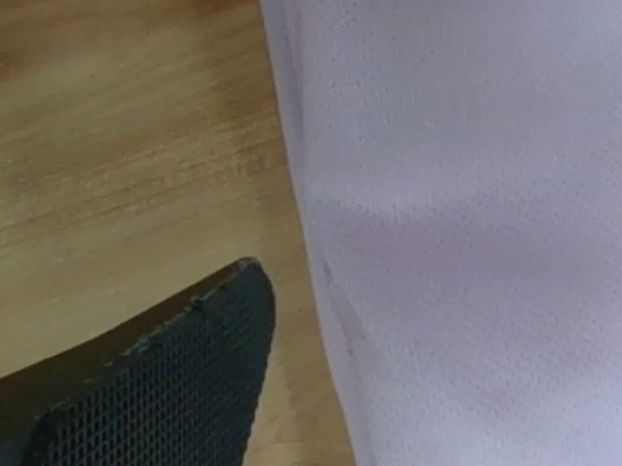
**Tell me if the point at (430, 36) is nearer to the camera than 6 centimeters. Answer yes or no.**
No.

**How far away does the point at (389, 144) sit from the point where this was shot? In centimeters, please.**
15.9 centimeters.

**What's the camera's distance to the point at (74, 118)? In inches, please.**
7.1 inches.

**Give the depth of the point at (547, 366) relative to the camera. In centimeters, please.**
17.4 centimeters.

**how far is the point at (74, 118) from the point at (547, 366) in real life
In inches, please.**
3.5 inches.

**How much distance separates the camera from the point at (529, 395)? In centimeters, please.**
17.5 centimeters.

